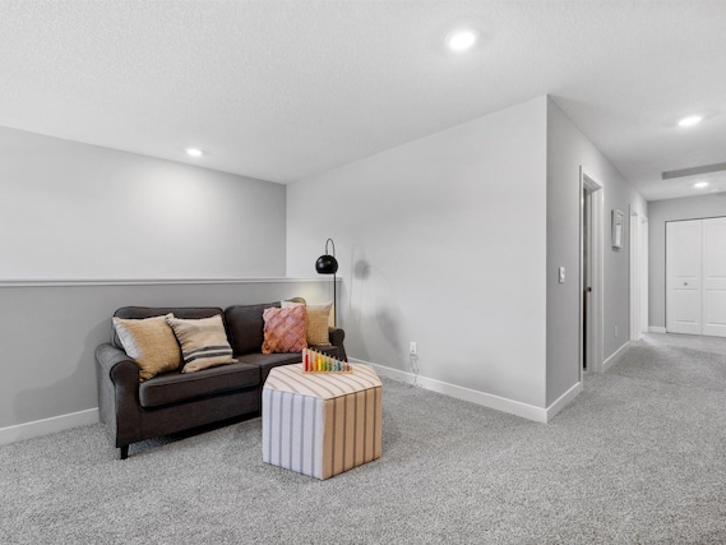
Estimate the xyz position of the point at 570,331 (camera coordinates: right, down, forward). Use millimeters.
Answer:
(1770, 502, 3274)

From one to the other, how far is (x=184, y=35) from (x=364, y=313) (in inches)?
116

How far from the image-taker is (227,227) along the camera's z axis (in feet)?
15.7

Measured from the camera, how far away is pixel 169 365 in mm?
2498

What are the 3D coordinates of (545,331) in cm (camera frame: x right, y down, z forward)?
(132, 43, 279)

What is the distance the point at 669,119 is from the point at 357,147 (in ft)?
8.86

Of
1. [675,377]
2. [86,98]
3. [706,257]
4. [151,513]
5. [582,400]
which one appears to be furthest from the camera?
[706,257]

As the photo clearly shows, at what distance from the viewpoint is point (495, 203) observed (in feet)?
10.0

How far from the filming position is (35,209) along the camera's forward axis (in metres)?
3.39

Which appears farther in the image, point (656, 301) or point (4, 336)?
point (656, 301)

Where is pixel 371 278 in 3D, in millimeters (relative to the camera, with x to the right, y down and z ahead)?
(91, 70, 4099)

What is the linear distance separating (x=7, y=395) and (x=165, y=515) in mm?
1636

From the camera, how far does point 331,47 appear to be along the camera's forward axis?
217cm

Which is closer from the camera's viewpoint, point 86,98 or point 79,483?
point 79,483

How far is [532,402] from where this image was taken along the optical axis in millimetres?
2843

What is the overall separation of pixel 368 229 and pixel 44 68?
2.88 metres

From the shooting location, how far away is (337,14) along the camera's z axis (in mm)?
1896

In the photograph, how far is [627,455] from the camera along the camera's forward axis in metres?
2.29

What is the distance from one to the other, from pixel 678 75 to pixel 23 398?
4831 millimetres

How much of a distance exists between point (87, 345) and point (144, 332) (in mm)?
624

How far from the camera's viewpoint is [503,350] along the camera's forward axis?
3.02 meters

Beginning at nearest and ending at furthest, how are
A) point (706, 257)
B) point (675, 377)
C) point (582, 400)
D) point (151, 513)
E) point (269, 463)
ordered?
point (151, 513) < point (269, 463) < point (582, 400) < point (675, 377) < point (706, 257)

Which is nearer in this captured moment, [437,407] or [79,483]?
[79,483]
